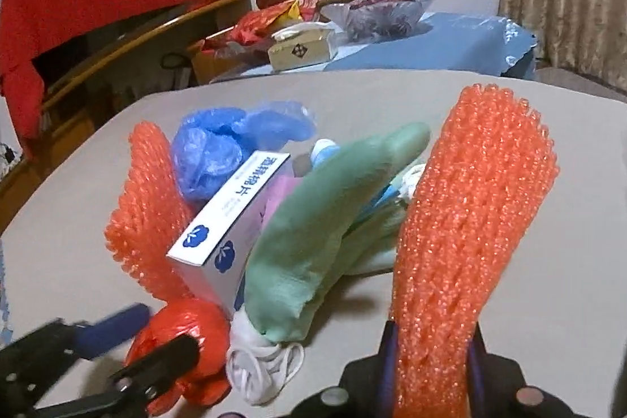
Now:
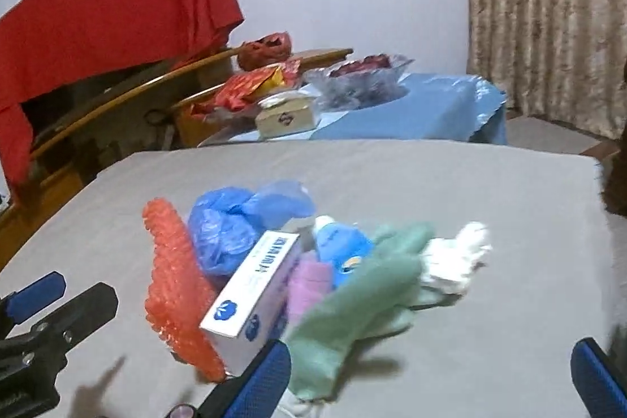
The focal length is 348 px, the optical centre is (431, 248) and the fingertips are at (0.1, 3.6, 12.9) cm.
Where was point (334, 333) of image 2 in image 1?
[294, 255]
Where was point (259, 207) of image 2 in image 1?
[250, 127]
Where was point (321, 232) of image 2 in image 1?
[319, 155]
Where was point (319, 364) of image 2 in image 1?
[282, 297]
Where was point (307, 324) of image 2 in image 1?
[264, 244]
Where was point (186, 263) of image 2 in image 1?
[162, 187]
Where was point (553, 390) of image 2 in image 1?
[576, 343]
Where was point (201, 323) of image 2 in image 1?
[169, 252]
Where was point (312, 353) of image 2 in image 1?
[273, 283]
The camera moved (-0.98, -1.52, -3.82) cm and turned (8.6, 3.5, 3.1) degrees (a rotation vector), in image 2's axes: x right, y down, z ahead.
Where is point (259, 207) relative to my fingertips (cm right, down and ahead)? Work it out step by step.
Same point in image 1: (250, 127)
Lens distortion: too large to triangulate
Depth by eye ~ 25.8 cm
Right of the camera ~ -14.1 cm
Down from the camera ~ -3.3 cm
From the fingertips = (right, down, depth) - fingertips = (-14.1, -3.3, 25.8) - (0.1, 3.6, 12.9) = (-14.2, -6.9, 12.9) cm
Between the fingers? no
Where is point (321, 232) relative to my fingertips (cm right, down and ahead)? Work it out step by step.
Same point in image 1: (319, 155)
Lens distortion: too large to triangulate
Depth by eye ~ 30.4 cm
Right of the camera ~ -9.9 cm
Down from the camera ~ -1.4 cm
From the fingertips = (right, down, depth) - fingertips = (-9.9, -1.4, 30.4) - (0.1, 3.6, 12.9) = (-10.0, -5.0, 17.5) cm
Between the fingers? no
